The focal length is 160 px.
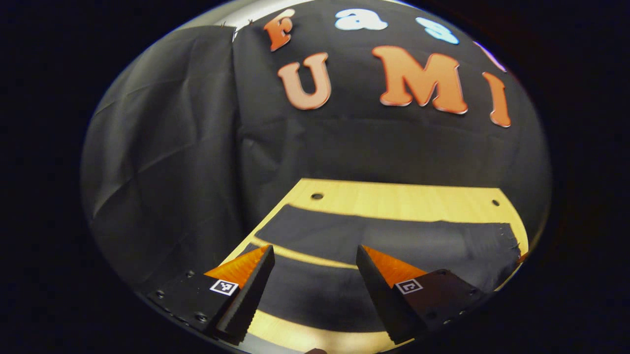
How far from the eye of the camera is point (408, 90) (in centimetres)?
46.0

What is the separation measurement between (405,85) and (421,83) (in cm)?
8.3

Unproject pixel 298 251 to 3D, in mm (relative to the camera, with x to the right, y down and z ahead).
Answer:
(-40, 199, 356)

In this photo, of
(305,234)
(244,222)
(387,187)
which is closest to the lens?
(305,234)

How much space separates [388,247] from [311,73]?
2.596ft

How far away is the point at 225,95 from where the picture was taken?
658 millimetres

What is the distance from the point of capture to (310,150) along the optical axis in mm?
792

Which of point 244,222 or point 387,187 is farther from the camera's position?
point 244,222

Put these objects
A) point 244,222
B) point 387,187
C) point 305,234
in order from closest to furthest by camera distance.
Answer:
point 305,234 → point 387,187 → point 244,222

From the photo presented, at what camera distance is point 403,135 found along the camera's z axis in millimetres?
592

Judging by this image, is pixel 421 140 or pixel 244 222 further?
pixel 244 222

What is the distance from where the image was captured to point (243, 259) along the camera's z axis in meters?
0.114

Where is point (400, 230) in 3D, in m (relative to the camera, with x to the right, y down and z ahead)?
(0.236, 0.154, 0.365)

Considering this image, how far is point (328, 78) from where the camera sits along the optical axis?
55.0 centimetres

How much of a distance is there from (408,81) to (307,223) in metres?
0.734

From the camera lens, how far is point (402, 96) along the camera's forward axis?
0.486 m

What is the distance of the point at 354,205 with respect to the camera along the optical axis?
0.534 meters

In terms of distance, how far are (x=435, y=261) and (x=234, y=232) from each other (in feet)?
3.244

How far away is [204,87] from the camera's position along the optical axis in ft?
1.806

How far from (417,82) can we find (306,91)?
0.503 meters

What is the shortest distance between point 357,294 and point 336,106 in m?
0.742

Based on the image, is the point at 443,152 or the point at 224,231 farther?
the point at 224,231

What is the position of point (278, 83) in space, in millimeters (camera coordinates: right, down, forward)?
(-178, -549, 627)
